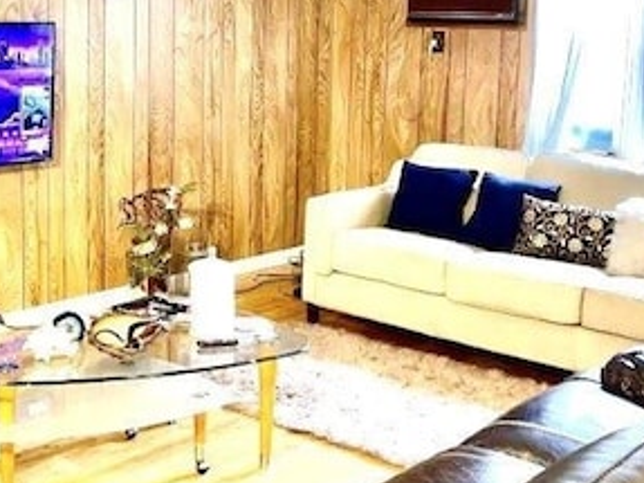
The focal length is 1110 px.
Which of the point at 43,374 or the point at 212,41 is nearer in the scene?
the point at 43,374

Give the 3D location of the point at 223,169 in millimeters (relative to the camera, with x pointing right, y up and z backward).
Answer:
(-531, 386, -5950)

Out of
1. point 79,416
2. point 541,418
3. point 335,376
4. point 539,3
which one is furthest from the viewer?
point 539,3

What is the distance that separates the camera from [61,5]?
192 inches

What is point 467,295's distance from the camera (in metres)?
4.74

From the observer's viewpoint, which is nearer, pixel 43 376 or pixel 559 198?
pixel 43 376

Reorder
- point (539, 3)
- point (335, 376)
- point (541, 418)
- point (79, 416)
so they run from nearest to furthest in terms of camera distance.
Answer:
point (541, 418), point (79, 416), point (335, 376), point (539, 3)

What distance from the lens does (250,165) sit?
6.12 metres

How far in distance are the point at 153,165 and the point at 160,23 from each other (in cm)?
71

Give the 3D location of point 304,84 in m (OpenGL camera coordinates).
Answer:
(-0.10, 0.91, -6.40)

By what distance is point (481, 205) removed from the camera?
510 centimetres

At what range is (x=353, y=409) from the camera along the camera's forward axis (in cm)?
420

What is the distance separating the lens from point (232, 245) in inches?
241

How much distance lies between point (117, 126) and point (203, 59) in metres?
0.68

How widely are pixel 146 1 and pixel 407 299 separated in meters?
1.91

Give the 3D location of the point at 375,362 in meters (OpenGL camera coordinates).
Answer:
(0.22, -0.50, -4.78)

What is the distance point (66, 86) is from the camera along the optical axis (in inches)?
196

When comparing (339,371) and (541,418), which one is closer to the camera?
(541,418)

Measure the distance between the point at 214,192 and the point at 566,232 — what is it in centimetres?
192

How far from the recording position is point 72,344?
3.37m

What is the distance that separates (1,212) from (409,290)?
6.01ft

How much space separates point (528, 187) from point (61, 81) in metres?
2.16

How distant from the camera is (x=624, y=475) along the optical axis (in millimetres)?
1456
